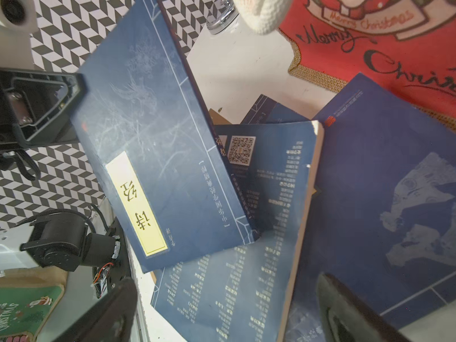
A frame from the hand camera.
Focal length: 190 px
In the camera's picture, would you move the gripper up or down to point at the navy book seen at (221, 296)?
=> Down
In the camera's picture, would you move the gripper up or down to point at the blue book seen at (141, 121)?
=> Up
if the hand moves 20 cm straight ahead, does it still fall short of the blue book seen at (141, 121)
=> No
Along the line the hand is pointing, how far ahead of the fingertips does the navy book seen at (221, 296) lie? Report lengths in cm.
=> 3.3 cm
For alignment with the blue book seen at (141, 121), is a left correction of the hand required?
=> Yes
